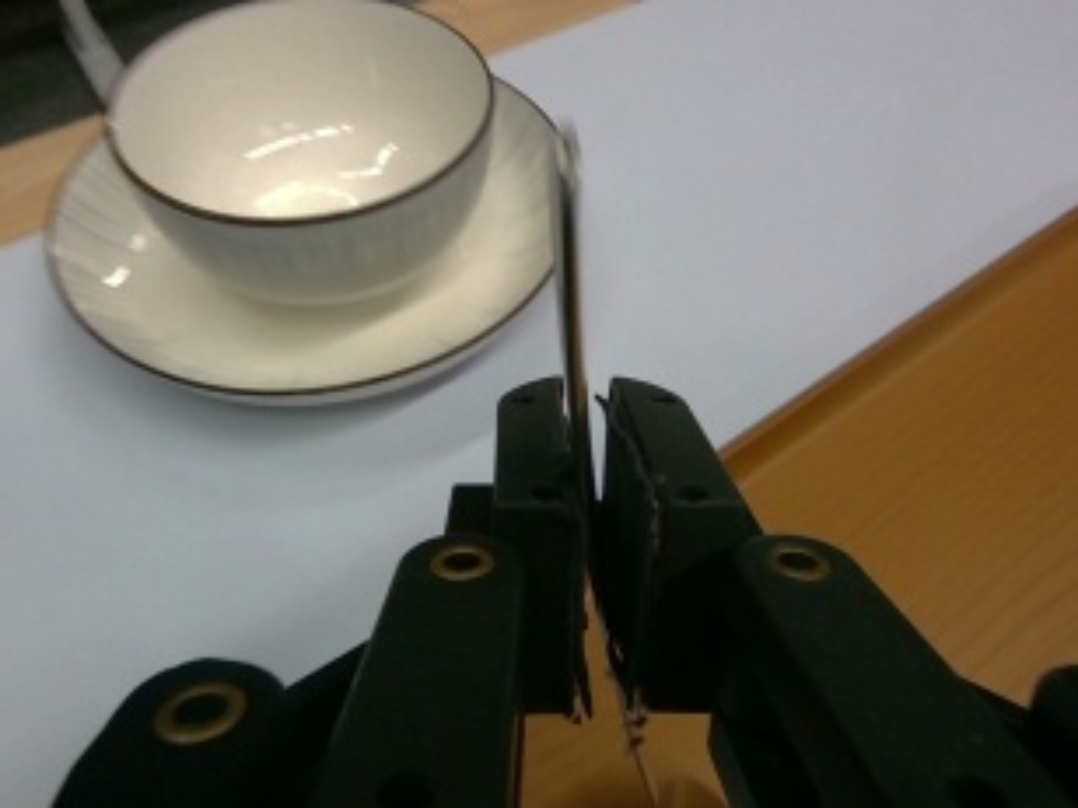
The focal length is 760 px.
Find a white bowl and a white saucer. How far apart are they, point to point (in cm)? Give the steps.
White bowl: pixel (299, 113), depth ≈ 26.4 cm
White saucer: pixel (250, 351), depth ≈ 25.1 cm
Gap across the image ≈ 8.5 cm
Depth gap = 26.4 - 25.1 = 1.3 cm
Distance = √(gap across the image² + depth gap²) = √(8.5² + 1.3²) = 8.6 cm
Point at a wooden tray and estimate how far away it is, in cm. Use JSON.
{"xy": [1016, 459], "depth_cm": 23.7}
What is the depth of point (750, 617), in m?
0.07
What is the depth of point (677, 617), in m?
0.08
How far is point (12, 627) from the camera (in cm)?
20.9
